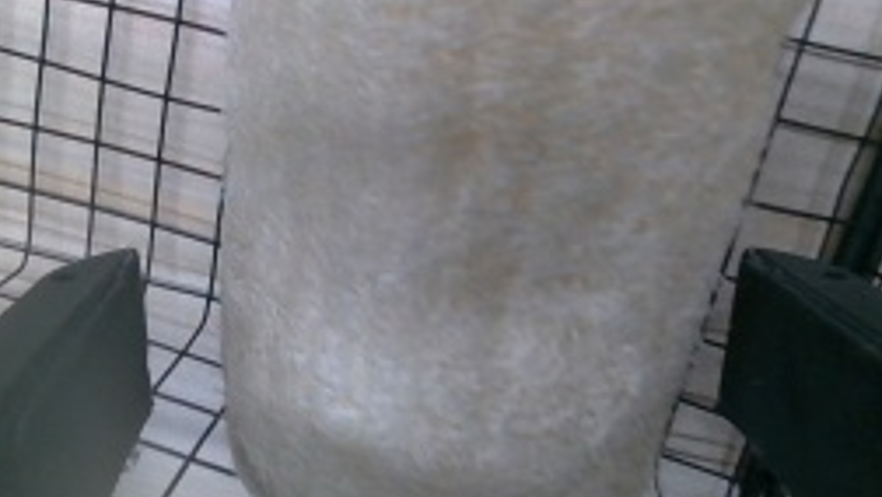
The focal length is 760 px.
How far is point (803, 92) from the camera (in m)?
0.121
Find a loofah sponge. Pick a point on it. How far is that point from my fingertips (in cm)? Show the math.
Where the fingertips would meet: at (425, 302), depth ≈ 11.2 cm
Loofah sponge: at (509, 43), depth ≈ 6.7 cm
Ahead = object depth - fingertip depth = 6.7 - 11.2 = -4.5 cm
Right of the fingertips ≈ 0.4 cm
Down from the fingertips ≈ -2.6 cm
Total distance = √(ahead² + right² + down²) = √((-4.5)² + 0.4² + (-2.6)²) = 5.2 cm
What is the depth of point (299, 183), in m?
0.080
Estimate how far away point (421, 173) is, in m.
0.073
